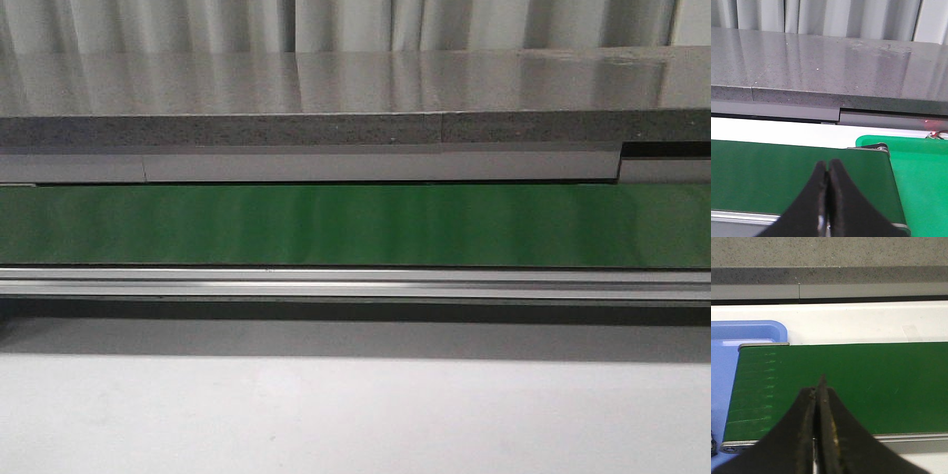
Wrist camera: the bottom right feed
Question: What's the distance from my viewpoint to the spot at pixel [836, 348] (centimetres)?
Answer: 40.5 cm

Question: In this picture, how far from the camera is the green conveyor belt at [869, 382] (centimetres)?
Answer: 37.0 cm

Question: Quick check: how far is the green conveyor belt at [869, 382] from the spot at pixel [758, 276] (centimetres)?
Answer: 30.8 cm

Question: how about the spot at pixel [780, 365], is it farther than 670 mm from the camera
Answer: No

